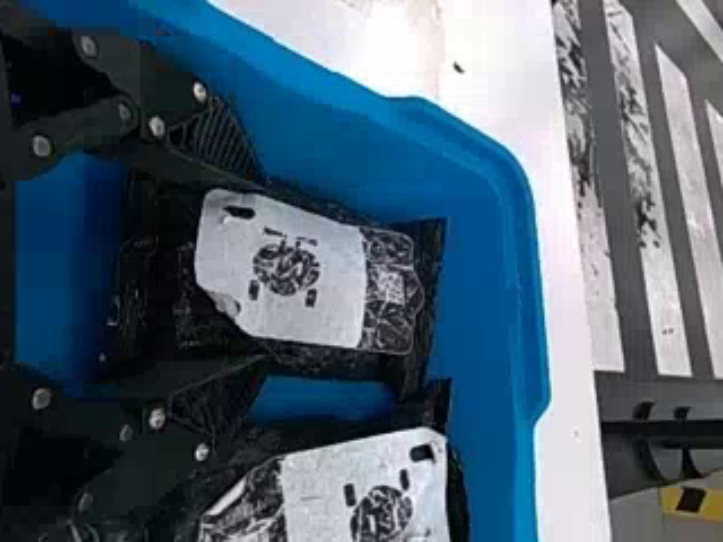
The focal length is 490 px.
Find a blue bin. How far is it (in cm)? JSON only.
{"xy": [380, 152], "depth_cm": 20.4}
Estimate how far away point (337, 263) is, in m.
0.196
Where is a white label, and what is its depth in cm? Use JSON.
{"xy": [279, 258], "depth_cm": 18.1}
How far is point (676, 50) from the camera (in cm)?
364.1
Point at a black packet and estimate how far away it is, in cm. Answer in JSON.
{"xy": [170, 321], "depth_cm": 16.6}
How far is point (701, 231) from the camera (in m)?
3.081
